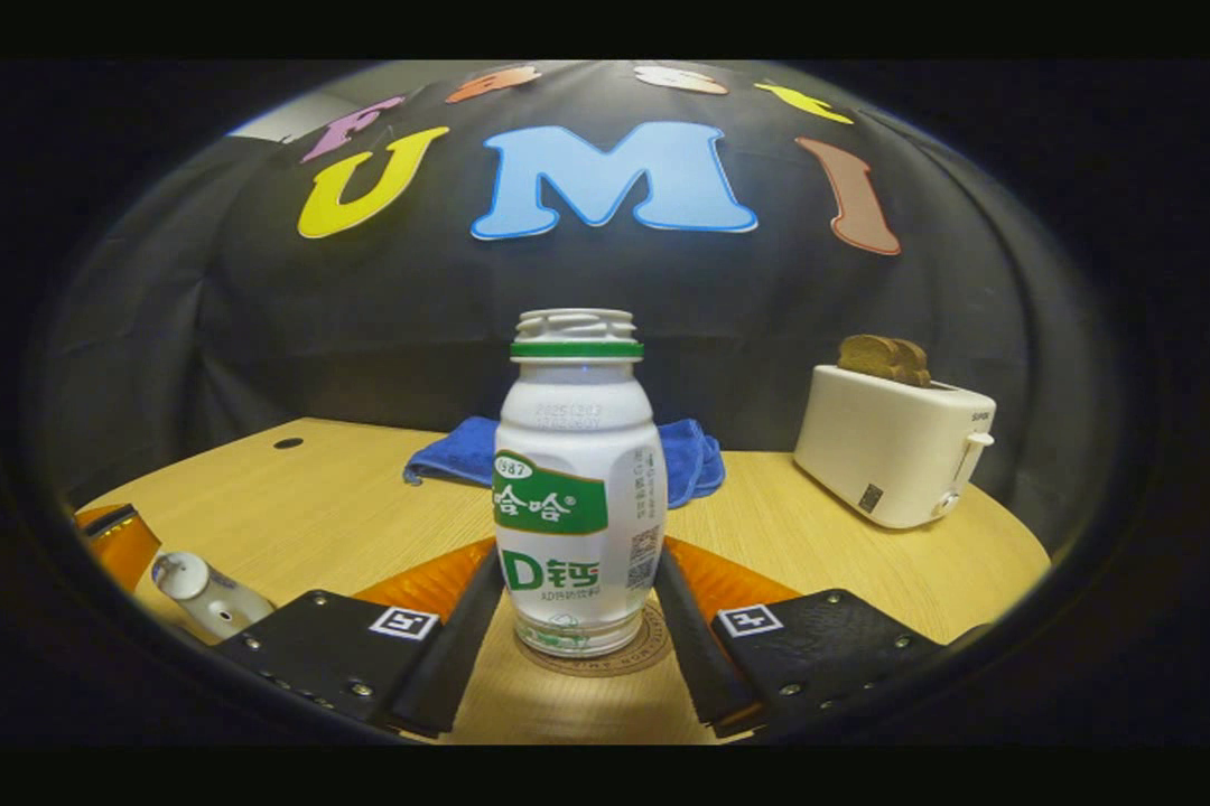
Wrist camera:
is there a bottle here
yes
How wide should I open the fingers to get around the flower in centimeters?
not visible
